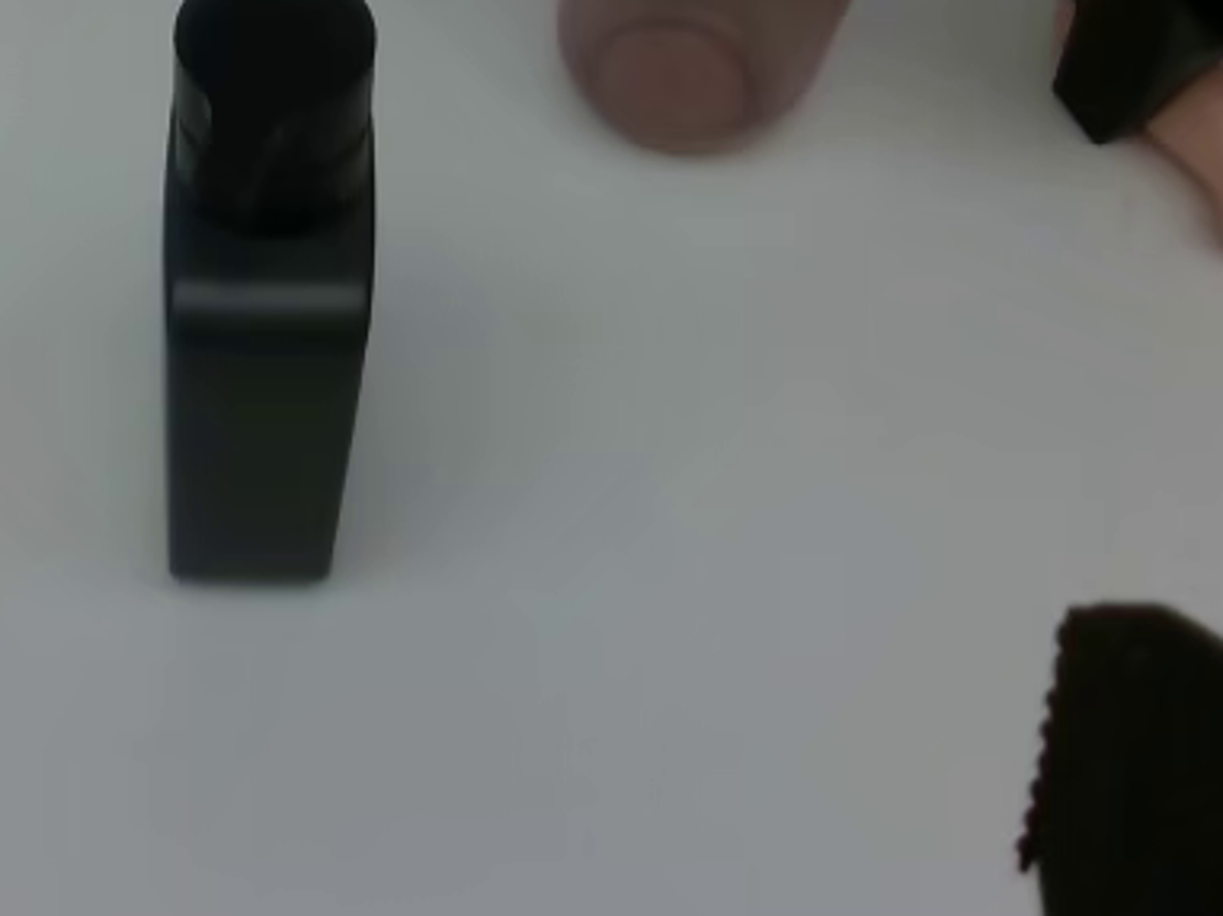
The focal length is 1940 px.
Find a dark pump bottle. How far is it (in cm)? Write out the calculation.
Position in the image: (273, 132)
Opposite edges: (164, 272), (372, 272)
Size in pixels = 372 - 164 = 208 px
True size ≈ 3.2 cm
Distance from the camera = focal length * true size / size in pixels = 1940 * 3.2 / 208 = 29.8 cm
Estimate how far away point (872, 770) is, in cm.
38.3
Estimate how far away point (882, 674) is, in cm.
39.6
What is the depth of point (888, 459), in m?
0.43
